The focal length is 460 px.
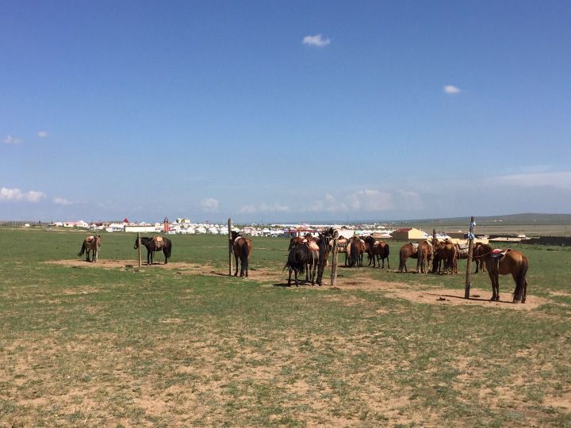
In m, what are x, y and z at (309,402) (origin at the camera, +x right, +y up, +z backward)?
(0.35, -2.73, -6.66)

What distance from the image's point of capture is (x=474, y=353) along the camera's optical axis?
9242mm

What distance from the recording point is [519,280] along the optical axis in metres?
15.3

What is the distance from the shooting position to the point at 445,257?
25.1m

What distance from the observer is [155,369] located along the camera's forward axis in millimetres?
7977

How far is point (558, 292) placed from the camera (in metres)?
18.2

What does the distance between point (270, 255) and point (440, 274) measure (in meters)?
16.9

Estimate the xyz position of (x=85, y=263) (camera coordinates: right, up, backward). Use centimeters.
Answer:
(-1222, -303, -2805)

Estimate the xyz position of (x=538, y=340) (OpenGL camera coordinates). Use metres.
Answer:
(5.66, -2.83, -10.27)

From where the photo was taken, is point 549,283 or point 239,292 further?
point 549,283

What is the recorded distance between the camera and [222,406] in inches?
255

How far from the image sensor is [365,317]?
499 inches

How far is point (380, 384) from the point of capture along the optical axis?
7402mm

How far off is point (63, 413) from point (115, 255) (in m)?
30.6

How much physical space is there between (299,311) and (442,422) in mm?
7408

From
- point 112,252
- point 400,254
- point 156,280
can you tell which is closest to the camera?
point 156,280

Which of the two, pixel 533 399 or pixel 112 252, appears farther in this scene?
pixel 112 252

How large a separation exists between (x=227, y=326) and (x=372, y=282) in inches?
439

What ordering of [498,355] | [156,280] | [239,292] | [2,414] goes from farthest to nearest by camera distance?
[156,280] → [239,292] → [498,355] → [2,414]

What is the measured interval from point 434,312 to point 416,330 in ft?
8.51

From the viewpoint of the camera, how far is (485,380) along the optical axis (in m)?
7.64

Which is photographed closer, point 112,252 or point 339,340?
point 339,340

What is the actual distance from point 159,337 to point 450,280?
16.1m
